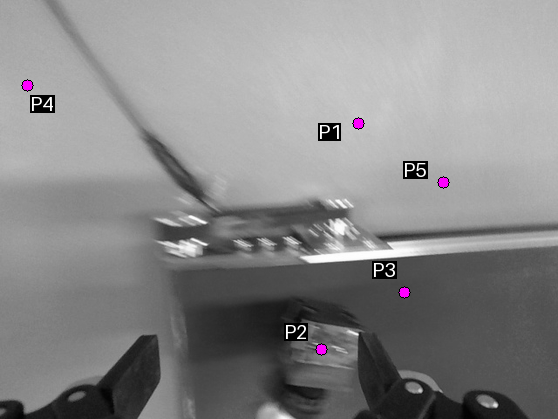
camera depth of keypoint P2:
19.5 cm
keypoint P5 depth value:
27.6 cm
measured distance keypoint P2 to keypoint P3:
6.3 cm
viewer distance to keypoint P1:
25.3 cm
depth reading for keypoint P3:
21.2 cm
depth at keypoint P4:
21.1 cm
